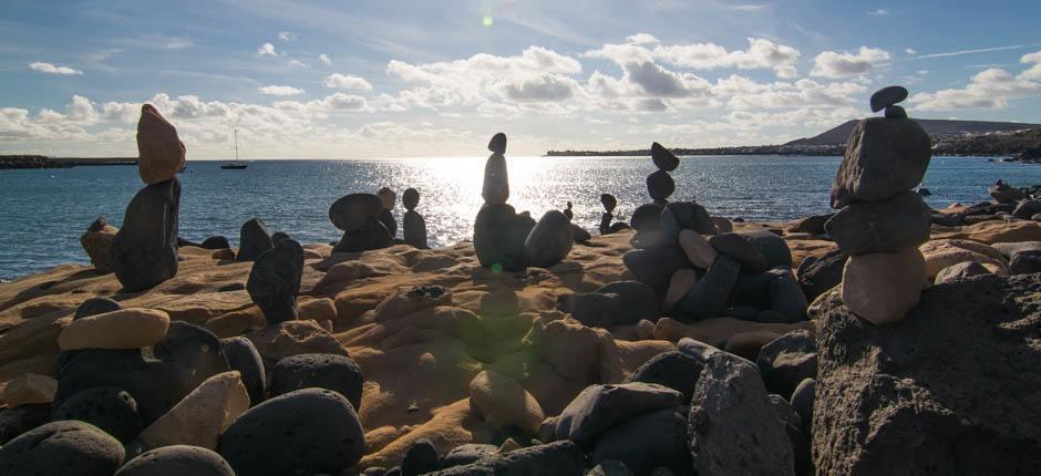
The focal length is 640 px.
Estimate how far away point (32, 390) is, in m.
4.42
